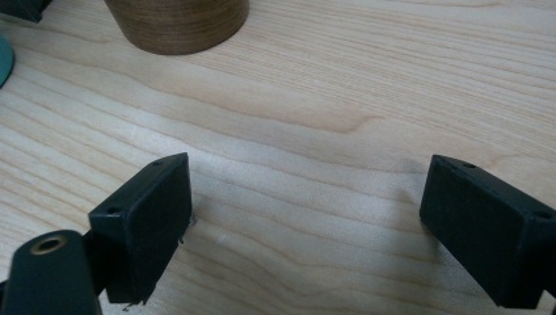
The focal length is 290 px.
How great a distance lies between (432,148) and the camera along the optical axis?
0.364 ft

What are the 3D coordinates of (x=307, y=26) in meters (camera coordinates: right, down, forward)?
(0.015, -0.066, 0.144)

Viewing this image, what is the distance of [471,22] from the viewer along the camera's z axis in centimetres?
14.4

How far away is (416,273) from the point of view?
90 mm

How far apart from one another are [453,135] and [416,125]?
1.5 cm

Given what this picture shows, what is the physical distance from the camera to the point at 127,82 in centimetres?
12.9

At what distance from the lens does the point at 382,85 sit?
126 millimetres

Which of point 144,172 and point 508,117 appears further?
point 508,117

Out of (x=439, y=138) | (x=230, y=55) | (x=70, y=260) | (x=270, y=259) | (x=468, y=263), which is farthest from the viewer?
(x=230, y=55)

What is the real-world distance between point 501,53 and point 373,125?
7.9 cm

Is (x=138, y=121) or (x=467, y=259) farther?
(x=138, y=121)

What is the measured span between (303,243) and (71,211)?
83 millimetres

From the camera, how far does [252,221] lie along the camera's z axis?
9.9 centimetres

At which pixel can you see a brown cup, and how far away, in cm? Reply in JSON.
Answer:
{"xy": [177, 22], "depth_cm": 12.1}

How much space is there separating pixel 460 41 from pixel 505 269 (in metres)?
0.119

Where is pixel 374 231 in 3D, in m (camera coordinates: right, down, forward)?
(0.033, 0.025, 0.097)

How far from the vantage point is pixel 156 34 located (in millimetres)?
126

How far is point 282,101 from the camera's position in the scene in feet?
0.403
